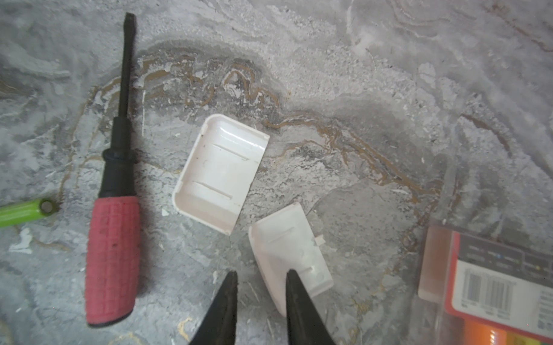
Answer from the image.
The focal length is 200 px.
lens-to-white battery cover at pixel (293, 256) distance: 11.9cm
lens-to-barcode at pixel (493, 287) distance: 11.5cm
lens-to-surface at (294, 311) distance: 7.6cm
